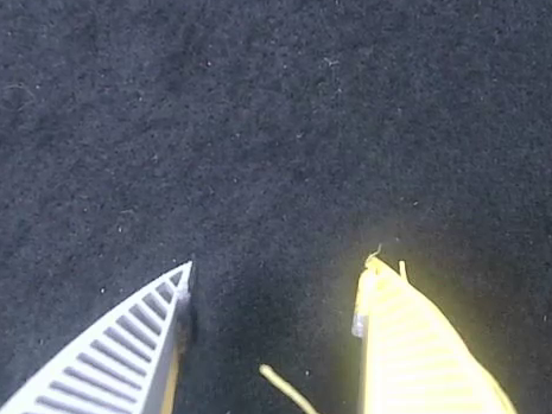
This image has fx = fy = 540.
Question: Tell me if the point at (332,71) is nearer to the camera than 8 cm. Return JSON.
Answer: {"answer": false}

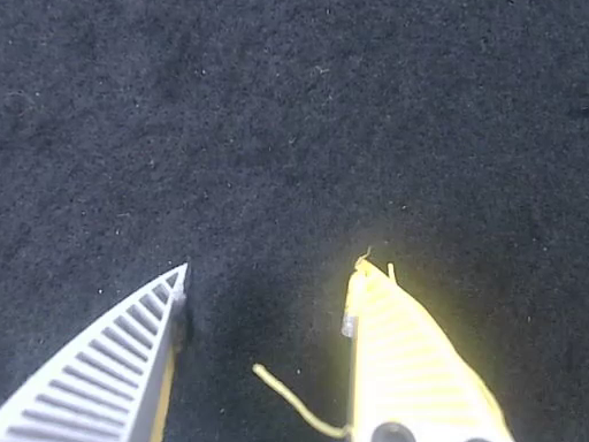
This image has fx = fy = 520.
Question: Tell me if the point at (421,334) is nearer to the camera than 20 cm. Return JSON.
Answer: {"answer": true}

